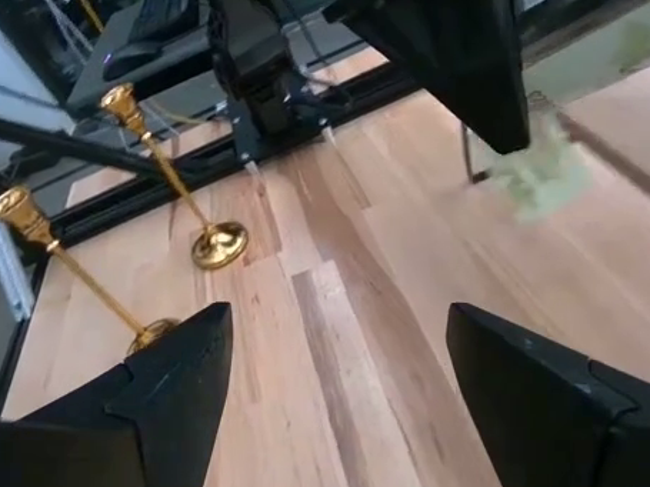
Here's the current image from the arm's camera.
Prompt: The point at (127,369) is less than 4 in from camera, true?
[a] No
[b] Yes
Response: [b] Yes

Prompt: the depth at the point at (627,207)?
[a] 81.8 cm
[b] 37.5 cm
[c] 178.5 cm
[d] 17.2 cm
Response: [b] 37.5 cm

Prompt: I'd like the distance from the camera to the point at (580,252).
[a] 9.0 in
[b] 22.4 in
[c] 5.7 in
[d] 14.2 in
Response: [d] 14.2 in

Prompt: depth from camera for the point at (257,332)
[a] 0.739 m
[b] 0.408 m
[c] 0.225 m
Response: [b] 0.408 m

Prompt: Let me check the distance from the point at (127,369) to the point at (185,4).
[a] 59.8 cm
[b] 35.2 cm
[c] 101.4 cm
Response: [c] 101.4 cm

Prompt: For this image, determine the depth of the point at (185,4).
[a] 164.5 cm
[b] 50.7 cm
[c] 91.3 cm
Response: [c] 91.3 cm

